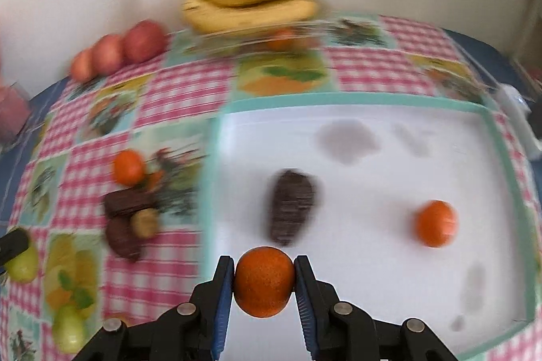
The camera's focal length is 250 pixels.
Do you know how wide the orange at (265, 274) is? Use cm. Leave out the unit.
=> 2.7
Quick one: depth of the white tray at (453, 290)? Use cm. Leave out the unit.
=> 14.9
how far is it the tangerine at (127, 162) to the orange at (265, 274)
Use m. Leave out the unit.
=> 0.187
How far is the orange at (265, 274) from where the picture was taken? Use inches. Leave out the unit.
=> 4.0
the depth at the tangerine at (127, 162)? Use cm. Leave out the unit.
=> 21.4
